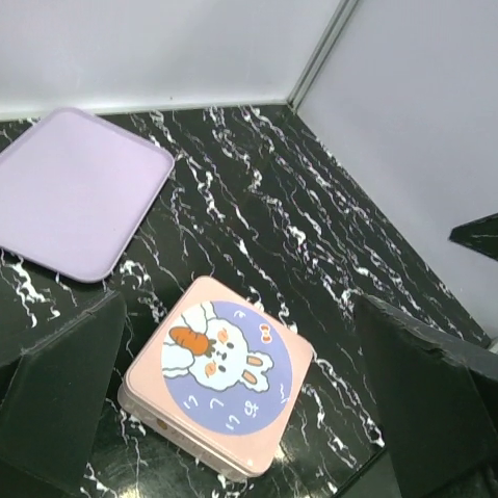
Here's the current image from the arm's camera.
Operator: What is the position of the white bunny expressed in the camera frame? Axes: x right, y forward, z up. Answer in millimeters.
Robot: (-46, 472, -110)
